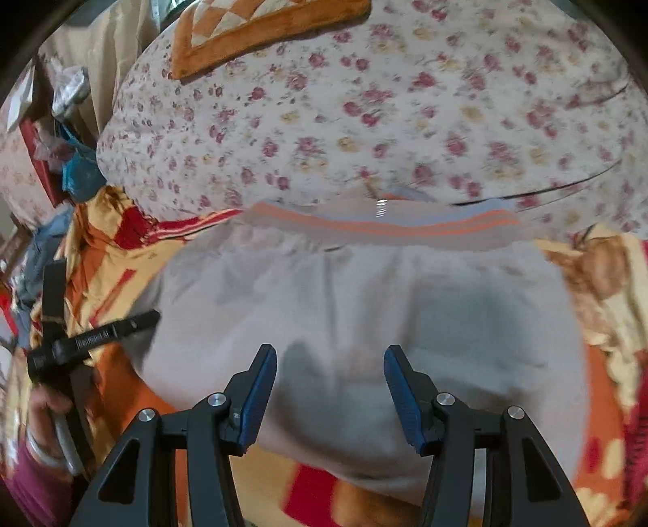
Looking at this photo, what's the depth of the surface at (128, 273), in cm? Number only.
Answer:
41.3
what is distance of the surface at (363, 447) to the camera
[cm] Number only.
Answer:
10.5
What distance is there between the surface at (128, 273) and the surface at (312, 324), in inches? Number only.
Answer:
19.1
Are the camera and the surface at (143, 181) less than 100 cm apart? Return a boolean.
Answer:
True
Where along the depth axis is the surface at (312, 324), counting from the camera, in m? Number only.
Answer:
0.166
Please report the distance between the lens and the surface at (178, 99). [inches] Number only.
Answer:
13.5
